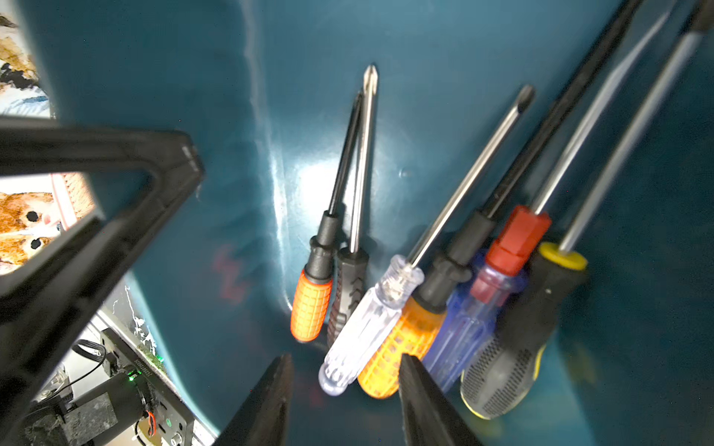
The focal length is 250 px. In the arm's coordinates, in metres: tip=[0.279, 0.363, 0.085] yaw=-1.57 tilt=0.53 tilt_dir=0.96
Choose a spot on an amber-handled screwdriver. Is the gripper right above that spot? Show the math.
Amber-handled screwdriver: at (409, 336)
Spot straight below the gripper: (368, 338)
Gap right in the picture ≈ 0.018 m
Gap up in the picture ≈ 0.003 m
Picture right, in the arm's axes = (cos(yaw), sin(yaw)) = (cos(-1.57), sin(-1.57)) = (0.001, -1.000)
Picture up, in the arm's axes = (-sin(yaw), cos(yaw)) = (1.000, 0.001)
Move = gap right × picture right + gap up × picture up = 0.018 × (0.001, -1.000) + 0.003 × (1.000, 0.001) = (0.003, -0.018) m
New position = tip + move = (0.279, 0.363) + (0.003, -0.018) = (0.282, 0.345) m
Length of the move = √(0.003² + (-0.018)²) = 0.018 m
Lined up (within 0.02 m)? 0.018 < 0.02, so yes
